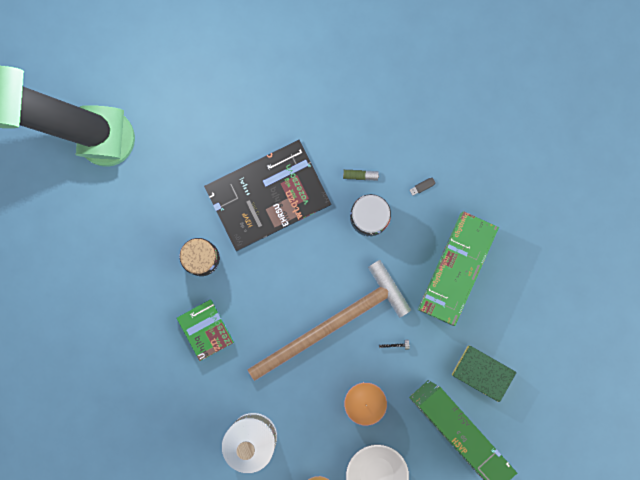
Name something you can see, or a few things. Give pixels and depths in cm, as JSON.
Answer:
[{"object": "box", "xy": [461, 433], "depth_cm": 263.6}, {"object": "battery", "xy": [360, 175], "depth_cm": 293.9}]

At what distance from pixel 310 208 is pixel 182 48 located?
0.385m

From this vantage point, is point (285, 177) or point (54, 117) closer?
point (54, 117)

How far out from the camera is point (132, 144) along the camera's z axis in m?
2.933

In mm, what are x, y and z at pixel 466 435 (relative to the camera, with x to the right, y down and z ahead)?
(243, 325, 2636)

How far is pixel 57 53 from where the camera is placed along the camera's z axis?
2.968 metres

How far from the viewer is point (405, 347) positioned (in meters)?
2.924

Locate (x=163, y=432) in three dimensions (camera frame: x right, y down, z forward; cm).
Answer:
(-28.9, 35.6, 293.4)

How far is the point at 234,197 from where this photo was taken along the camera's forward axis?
9.644 ft

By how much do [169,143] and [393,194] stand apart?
16.86 inches

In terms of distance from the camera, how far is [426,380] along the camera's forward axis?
2.939 m

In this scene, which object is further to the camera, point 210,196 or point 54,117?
point 210,196

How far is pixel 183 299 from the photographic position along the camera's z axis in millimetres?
2946

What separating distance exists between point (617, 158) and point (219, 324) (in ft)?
2.630

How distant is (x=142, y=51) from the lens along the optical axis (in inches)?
116.87

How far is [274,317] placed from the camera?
9.661 feet

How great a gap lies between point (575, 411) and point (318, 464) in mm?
485

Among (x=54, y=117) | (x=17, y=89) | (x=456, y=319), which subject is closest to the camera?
(x=17, y=89)
